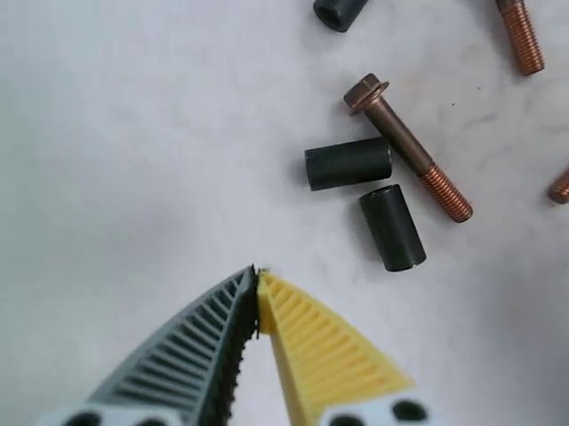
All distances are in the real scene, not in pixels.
Query: How long would a straight line from the spot at pixel (116, 279) to the spot at pixel (67, 231) be?
Result: ~3.2 centimeters
Query: Are the camera and the spot at pixel (96, 36) separated by more than 10 centimeters?
Result: yes
Query: Identify whichever of the spot at pixel (132, 374) and the spot at pixel (116, 279) lies farther from the camera.
Result: the spot at pixel (116, 279)
Query: Range to the spot at pixel (73, 142)?
Result: ~18.7 centimeters
Query: What's the depth of the spot at pixel (231, 110) in this frame?
Result: ~18.1 centimeters
Query: If you stretched a string from the spot at pixel (231, 110) straight to the spot at pixel (73, 142), how long would it be?
Result: ~7.5 centimeters
Query: Measure how far the spot at pixel (132, 374) and the spot at pixel (556, 84) are from each other.
Result: ~19.2 centimeters
